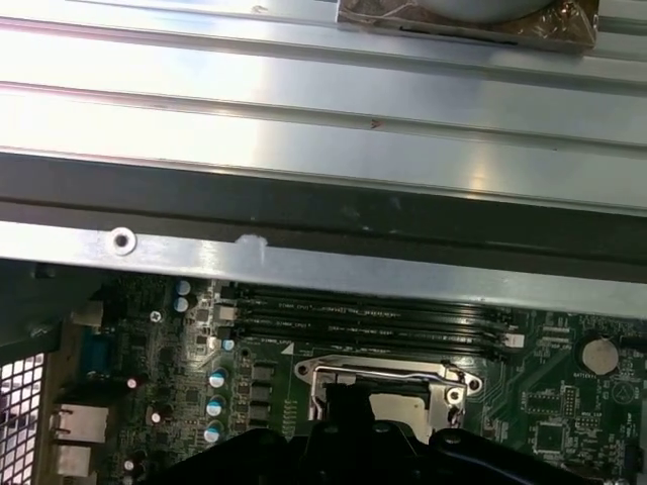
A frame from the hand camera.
Prompt: So how far away from us is the surface at (24, 428) in this picture? Tell me briefly.
Response: 17.1 cm from the camera.

Prompt: Checking: how far is the surface at (537, 193) from my camera right now? Tell me briefly.
Response: Approximately 25.0 cm.

Prompt: Tell me the distance between the surface at (108, 130) and the surface at (537, 193). Tell me briefly.
Response: approx 26.8 cm

Prompt: Let me know the depth of the surface at (351, 137). Tell me briefly.
Response: 24.9 cm from the camera.

Prompt: Does the camera see the surface at (474, 314) from a shorter distance than the surface at (559, 146)? Write 1 for yes and 0 for no.
Response: 1

